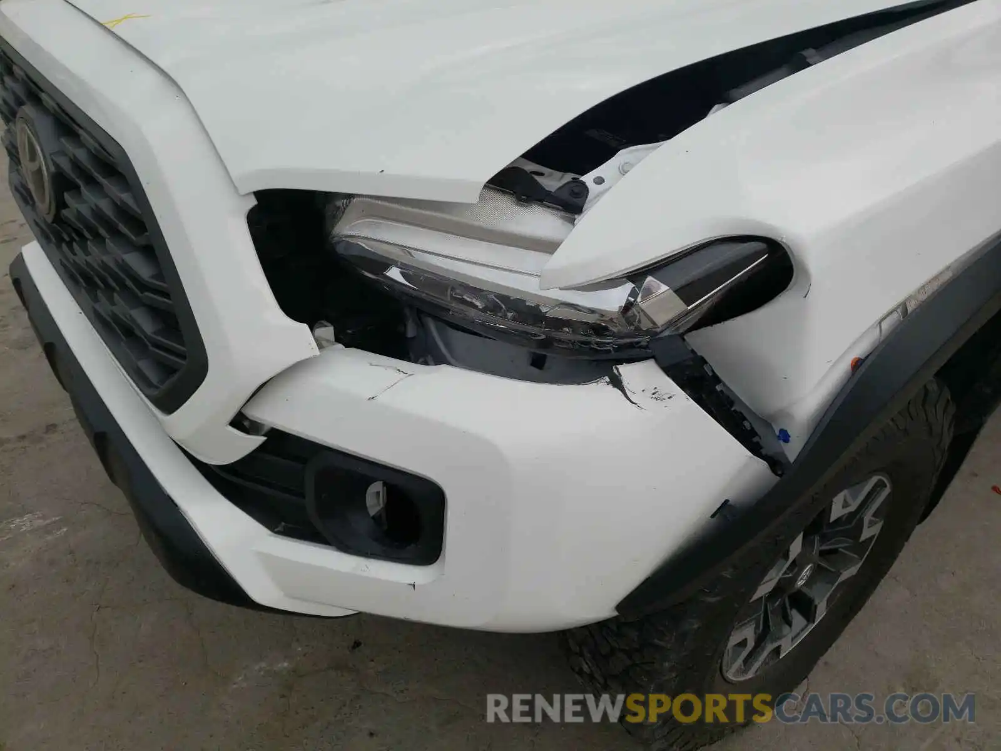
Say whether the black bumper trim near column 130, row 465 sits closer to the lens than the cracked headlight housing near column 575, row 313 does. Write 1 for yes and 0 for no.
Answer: 0
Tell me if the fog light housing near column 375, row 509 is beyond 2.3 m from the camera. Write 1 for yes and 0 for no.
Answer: 0
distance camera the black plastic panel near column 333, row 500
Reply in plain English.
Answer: Depth: 1.35 m.
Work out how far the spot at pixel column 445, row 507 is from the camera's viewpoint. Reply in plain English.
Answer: I'd say 1.26 m.
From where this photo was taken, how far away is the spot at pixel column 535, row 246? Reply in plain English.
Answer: It's about 1.30 m away.
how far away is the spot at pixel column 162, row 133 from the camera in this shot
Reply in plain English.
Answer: Around 1.35 m.
